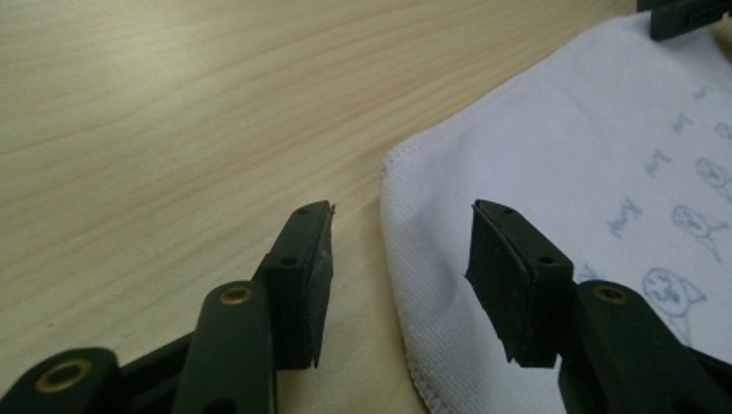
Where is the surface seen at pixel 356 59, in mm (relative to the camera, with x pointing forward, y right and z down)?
(184, -5, -73)

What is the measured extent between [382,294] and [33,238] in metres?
0.102

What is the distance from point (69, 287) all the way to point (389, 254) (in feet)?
0.292

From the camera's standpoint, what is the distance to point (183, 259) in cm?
11.3

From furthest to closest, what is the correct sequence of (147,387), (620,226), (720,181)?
(720,181)
(620,226)
(147,387)

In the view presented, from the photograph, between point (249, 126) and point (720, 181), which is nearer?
point (249, 126)

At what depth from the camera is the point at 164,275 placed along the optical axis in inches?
4.30

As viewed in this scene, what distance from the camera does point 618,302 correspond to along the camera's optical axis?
64 mm

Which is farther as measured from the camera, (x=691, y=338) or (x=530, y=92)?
(x=530, y=92)

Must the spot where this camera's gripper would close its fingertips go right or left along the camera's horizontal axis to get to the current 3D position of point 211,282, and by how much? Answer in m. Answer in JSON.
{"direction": "left", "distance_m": 0.056}

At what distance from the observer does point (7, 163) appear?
11.5 cm

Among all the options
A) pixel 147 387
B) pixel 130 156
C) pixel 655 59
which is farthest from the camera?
pixel 655 59

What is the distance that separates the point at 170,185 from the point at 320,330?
7.7cm

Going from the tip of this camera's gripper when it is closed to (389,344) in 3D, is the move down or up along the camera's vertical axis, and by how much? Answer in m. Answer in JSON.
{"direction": "down", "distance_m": 0.034}

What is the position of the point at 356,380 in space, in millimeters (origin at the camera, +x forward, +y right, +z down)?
(109, -3, 50)

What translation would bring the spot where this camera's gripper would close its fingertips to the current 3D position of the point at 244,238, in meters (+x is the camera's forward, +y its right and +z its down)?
(0.008, -0.049, 0.003)

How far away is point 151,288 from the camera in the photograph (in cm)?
10.6

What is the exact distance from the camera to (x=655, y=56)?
10.47 inches

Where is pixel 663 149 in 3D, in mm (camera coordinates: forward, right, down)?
(213, 171, -33)

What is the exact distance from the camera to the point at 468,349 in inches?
3.78

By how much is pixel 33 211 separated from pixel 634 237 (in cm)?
22.9

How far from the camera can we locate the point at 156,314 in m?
0.103

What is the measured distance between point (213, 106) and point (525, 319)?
0.132 m

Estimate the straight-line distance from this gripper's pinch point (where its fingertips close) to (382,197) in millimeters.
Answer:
19

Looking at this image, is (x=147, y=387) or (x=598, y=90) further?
(x=598, y=90)

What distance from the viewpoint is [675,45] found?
0.926 feet

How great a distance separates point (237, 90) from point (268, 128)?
2.3 centimetres
